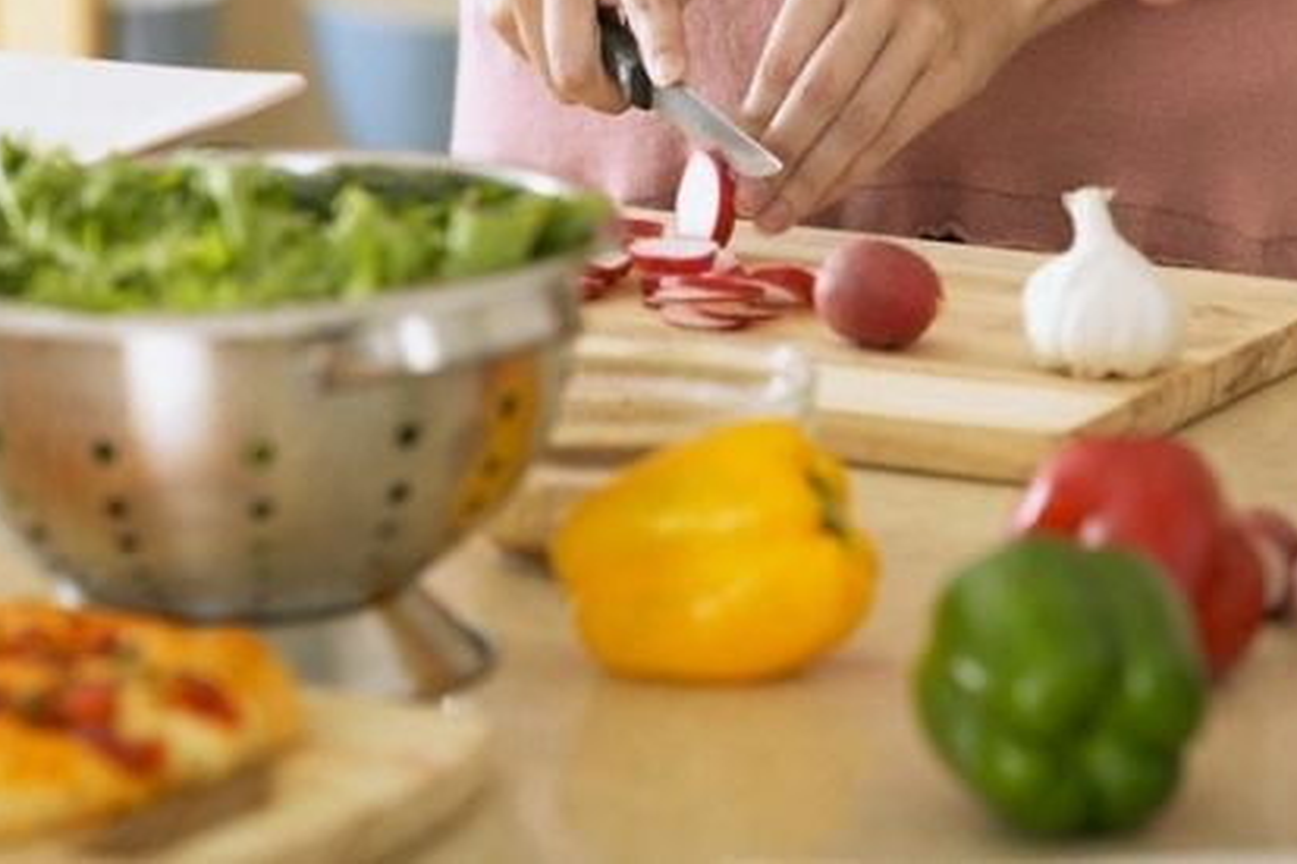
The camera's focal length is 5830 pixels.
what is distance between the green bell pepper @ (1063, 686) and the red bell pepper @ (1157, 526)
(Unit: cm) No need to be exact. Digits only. 15
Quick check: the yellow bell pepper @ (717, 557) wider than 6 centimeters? yes
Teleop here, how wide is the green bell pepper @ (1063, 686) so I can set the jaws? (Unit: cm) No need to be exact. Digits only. 9
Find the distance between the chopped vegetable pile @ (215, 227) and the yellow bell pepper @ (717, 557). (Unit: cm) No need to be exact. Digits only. 20
